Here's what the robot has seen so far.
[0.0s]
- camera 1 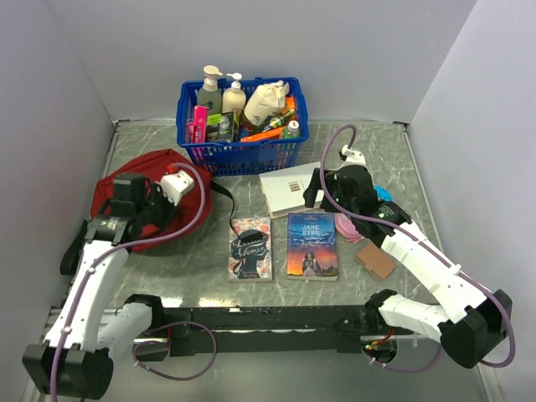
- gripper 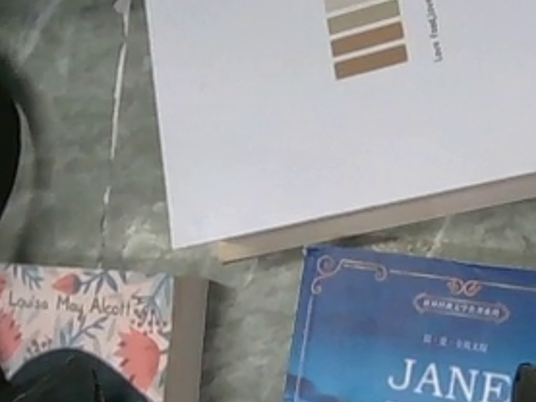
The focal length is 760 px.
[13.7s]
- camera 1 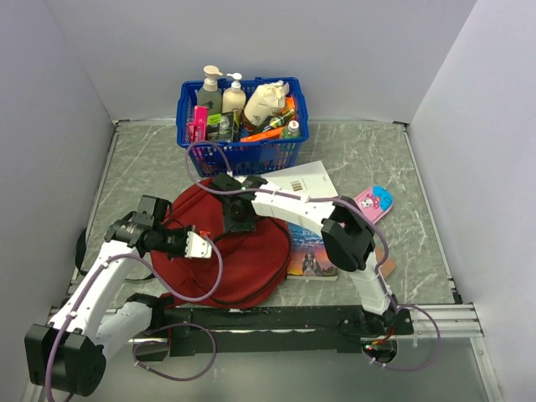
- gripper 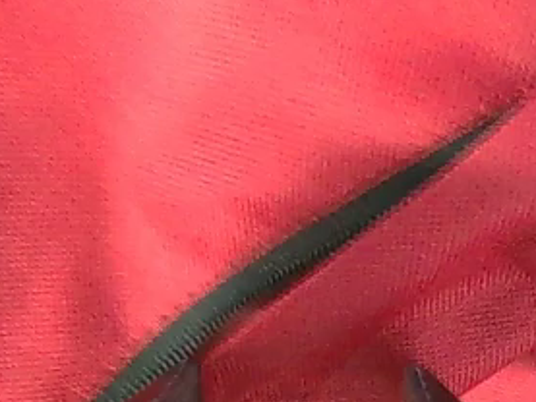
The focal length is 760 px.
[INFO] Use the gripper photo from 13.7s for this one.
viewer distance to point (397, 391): 14.3 cm.
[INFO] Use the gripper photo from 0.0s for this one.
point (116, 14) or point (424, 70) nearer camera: Point (424, 70).
